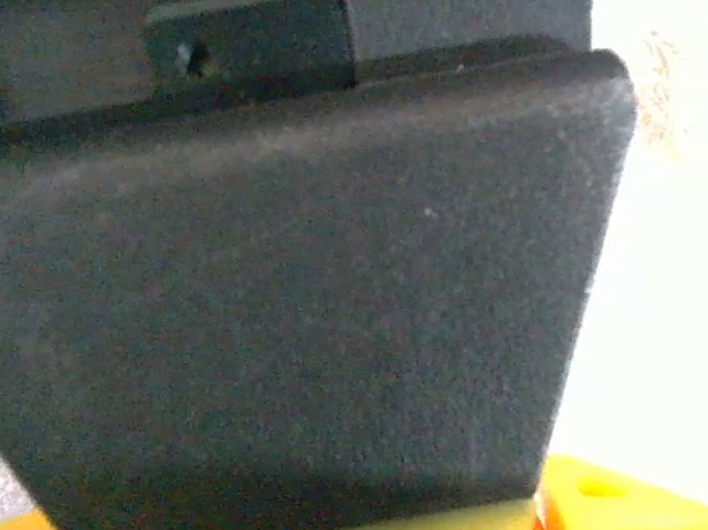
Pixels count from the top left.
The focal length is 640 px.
Quick one: the spot at pixel (223,445) or the spot at pixel (619,301), which is farther out from the camera?
[A] the spot at pixel (223,445) [B] the spot at pixel (619,301)
B
I'm wondering how far the spot at pixel (526,390) is from the spot at pixel (223,445).
2.6 centimeters
For this image, is the camera closer to the spot at pixel (526,390) or not, when compared with the spot at pixel (678,128)?
[A] No [B] Yes
B
From where this photo was taken, how far away is the spot at pixel (10,65)?
[A] 2.2 centimeters [B] 22.2 centimeters [C] 4.8 centimeters [D] 10.3 centimeters
C
Depth reading at the spot at pixel (351,144)?
[A] 0.4 centimeters [B] 0.9 centimeters [C] 1.9 centimeters [D] 4.1 centimeters
D
